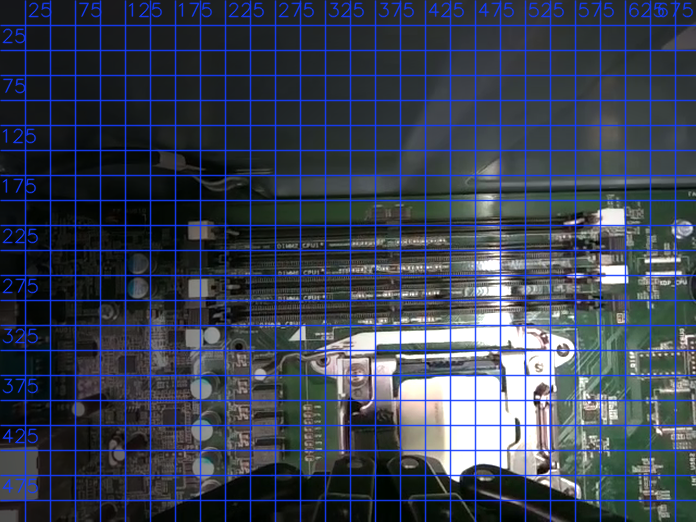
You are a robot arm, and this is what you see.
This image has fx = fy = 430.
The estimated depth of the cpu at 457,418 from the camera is sixteen centimetres.
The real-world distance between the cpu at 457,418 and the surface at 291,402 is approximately six centimetres.
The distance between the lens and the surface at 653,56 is seven centimetres.
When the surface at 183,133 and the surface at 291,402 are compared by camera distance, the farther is the surface at 291,402.
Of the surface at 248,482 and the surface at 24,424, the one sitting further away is the surface at 24,424.
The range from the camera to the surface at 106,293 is seventeen centimetres.
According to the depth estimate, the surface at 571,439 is seventeen centimetres from the camera.
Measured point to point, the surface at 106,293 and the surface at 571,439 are nineteen centimetres apart.
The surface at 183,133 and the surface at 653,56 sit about ten centimetres from each other.
